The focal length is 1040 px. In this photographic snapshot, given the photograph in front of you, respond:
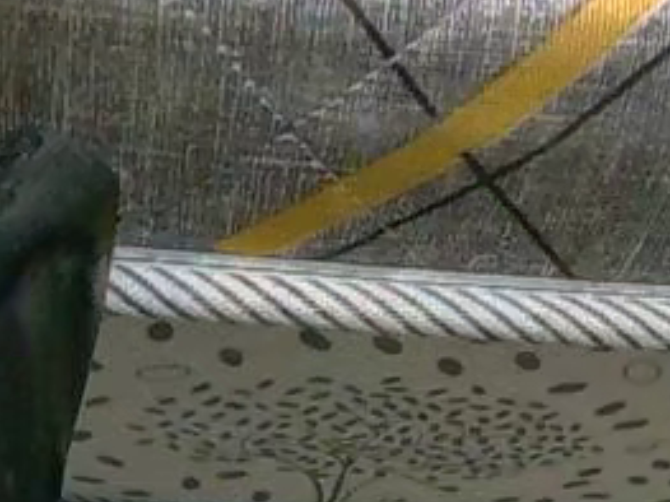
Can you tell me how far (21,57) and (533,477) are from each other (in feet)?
0.578

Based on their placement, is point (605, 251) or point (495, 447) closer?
point (605, 251)

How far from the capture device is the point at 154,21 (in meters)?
0.149

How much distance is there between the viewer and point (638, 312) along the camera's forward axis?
0.182 m

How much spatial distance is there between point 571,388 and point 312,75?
0.326ft

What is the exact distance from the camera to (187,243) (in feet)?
0.579

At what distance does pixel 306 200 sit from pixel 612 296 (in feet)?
0.184

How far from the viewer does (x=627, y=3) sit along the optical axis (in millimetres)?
156

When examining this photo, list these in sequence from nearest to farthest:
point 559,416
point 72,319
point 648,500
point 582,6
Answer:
1. point 72,319
2. point 582,6
3. point 559,416
4. point 648,500

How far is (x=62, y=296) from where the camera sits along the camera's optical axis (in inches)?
3.18

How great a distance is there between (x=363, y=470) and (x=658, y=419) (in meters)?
0.078

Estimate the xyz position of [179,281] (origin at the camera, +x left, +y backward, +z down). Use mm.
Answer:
(26, -175, 5)

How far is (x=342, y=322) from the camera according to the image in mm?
178

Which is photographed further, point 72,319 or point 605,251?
point 605,251

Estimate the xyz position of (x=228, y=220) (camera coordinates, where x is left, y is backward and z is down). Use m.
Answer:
(0.018, -0.172, -0.005)

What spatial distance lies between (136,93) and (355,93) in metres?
0.033

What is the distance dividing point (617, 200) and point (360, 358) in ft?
0.221

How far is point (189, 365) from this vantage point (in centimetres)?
21.8

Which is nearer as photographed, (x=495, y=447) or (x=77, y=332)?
(x=77, y=332)

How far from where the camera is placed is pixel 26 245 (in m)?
0.073

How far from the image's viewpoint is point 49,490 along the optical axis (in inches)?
3.35

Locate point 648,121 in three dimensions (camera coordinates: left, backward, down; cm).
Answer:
(-4.9, -16.0, -2.1)

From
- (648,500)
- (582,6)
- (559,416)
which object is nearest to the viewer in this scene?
(582,6)
